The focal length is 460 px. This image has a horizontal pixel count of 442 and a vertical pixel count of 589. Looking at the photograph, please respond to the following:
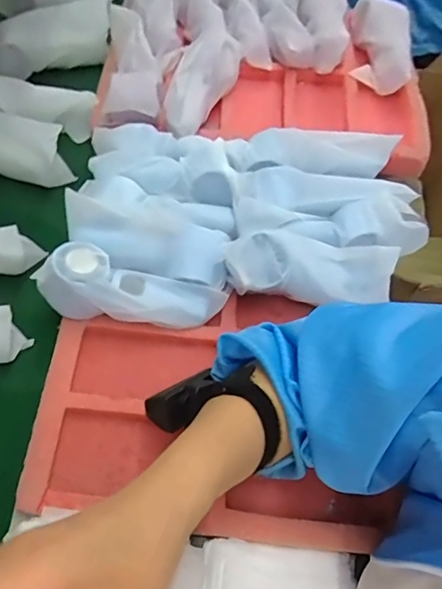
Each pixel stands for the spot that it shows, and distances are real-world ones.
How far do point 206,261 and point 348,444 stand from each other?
0.236 meters

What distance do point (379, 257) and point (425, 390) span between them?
0.254m

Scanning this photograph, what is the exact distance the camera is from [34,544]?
178mm

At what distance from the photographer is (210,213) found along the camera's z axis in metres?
0.526

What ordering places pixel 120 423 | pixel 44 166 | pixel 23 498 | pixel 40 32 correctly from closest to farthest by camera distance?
pixel 23 498
pixel 120 423
pixel 44 166
pixel 40 32

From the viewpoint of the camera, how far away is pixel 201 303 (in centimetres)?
46.3

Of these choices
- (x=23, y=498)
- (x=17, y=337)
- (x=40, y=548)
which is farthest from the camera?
(x=17, y=337)

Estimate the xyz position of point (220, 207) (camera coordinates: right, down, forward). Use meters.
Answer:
(-0.004, -0.085, 0.532)

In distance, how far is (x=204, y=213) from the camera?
0.524 meters

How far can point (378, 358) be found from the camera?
0.951ft

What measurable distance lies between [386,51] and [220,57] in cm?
23.4

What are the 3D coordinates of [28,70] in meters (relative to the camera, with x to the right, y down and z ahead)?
(-0.285, -0.309, 0.720)

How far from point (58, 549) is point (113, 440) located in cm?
22.2

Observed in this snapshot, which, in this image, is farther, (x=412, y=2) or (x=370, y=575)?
(x=412, y=2)

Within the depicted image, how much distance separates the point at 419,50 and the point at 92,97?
3.245ft

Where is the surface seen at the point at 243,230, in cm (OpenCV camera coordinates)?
(2.1, -5.9, 51.6)

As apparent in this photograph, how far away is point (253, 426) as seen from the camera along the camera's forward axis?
12.08 inches

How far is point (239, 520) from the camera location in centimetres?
35.7

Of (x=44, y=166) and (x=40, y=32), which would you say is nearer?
(x=44, y=166)

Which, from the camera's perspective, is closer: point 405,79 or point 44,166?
point 44,166

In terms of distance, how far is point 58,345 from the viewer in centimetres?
43.7

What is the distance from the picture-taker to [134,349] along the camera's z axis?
1.482ft

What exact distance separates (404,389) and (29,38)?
2.285 ft
